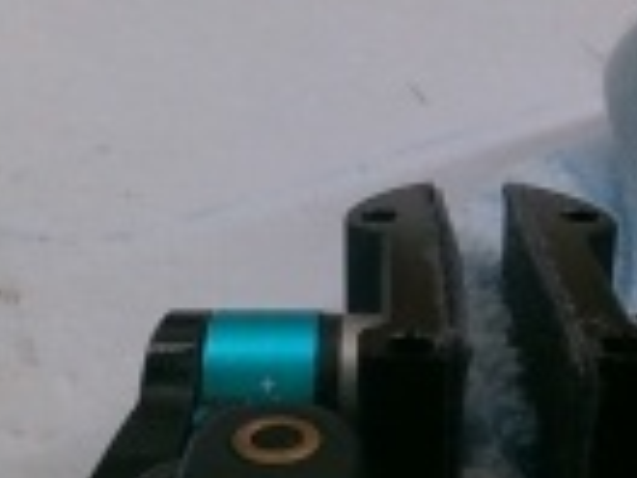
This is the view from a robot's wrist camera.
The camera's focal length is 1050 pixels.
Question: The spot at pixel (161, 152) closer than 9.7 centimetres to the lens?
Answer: No

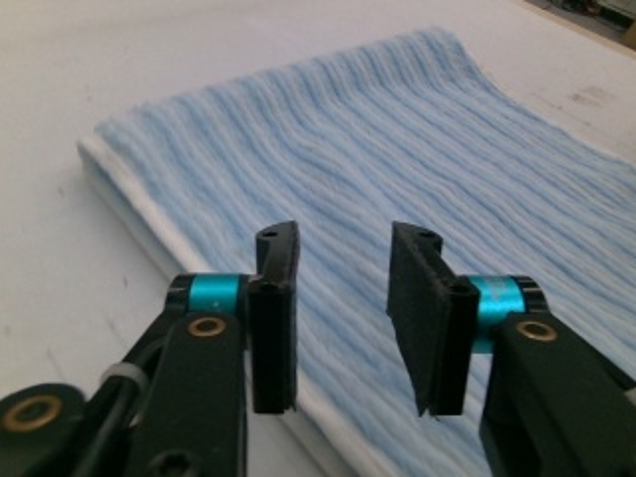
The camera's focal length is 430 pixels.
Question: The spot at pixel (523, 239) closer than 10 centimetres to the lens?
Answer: No

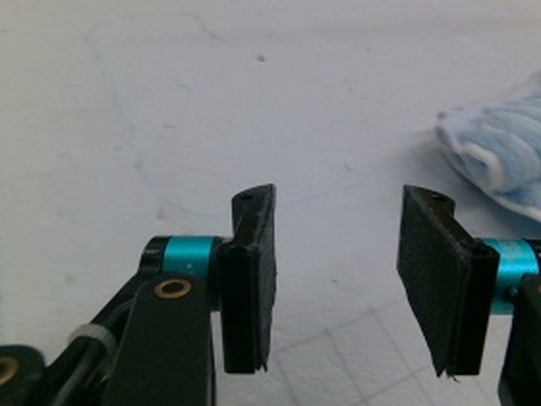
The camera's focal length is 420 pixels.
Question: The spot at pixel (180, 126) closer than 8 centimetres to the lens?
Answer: No

